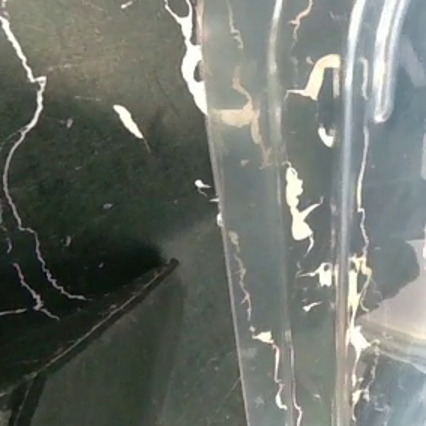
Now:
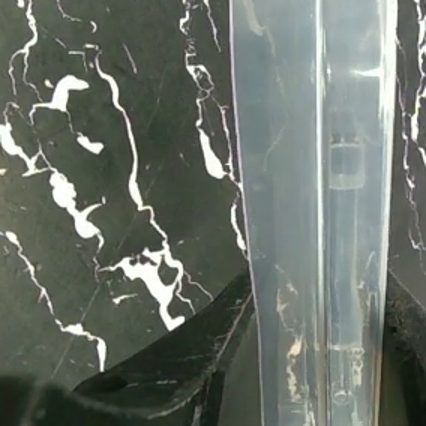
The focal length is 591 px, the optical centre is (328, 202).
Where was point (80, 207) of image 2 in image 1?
[303, 207]
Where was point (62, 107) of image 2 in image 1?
[315, 92]
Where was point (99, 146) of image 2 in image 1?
[337, 139]
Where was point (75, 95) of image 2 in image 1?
[330, 79]
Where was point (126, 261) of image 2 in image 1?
[327, 267]
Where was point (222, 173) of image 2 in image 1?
out of view
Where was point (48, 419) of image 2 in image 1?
on the gripper
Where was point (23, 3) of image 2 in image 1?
out of view
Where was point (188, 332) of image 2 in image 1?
on the gripper
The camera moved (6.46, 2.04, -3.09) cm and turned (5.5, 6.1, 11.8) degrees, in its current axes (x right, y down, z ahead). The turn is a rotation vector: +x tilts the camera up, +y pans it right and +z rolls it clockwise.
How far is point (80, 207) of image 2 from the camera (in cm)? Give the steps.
Same point in image 1: (303, 207)
Lens distortion: small
With the camera's turn undone = (303, 207) rotated by (-5.5, -6.1, -11.8) degrees = (247, 276)
Shift in x = 247 - 80 = 167 px
Pixels from centre = 247 - 328 = -81 px
Depth = (focal length * move right - pixels from centre * move ahead) / shift = (591 * 6.46 - (-81) * (-3.09)) / 167 = (3817.86 - 250.29) / 167 = 3567.57 / 167 = 21.4 cm
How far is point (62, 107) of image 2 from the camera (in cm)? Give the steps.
Same point in image 1: (315, 92)
Lens distortion: small
With the camera's turn undone = (315, 92) rotated by (-5.5, -6.1, -11.8) degrees = (236, 160)
Shift in x = 236 - 62 = 174 px
Pixels from centre = 236 - 328 = -92 px
Depth = (focal length * move right - pixels from centre * move ahead) / shift = (591 * 6.46 - (-92) * (-3.09)) / 174 = (3817.86 - 284.28) / 174 = 3533.58 / 174 = 20.3 cm
